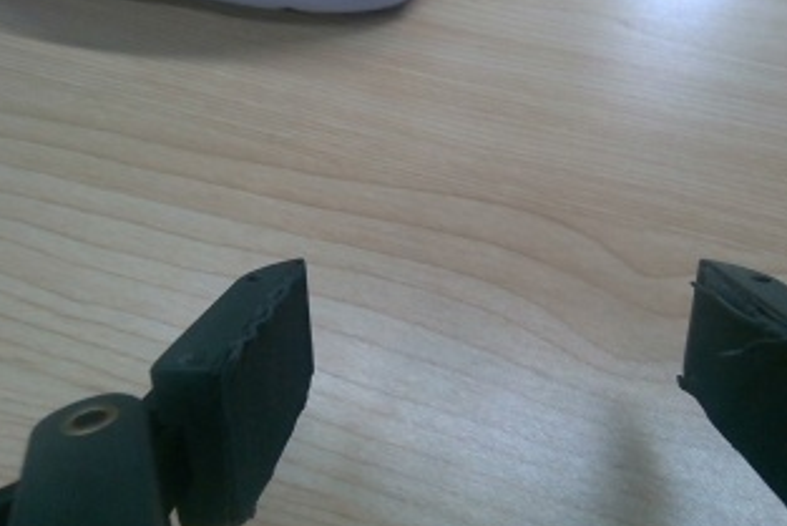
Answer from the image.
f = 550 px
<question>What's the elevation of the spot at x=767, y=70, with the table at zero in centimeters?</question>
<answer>0.0 centimeters</answer>
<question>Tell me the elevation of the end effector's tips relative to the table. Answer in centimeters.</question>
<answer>2.3 centimeters</answer>
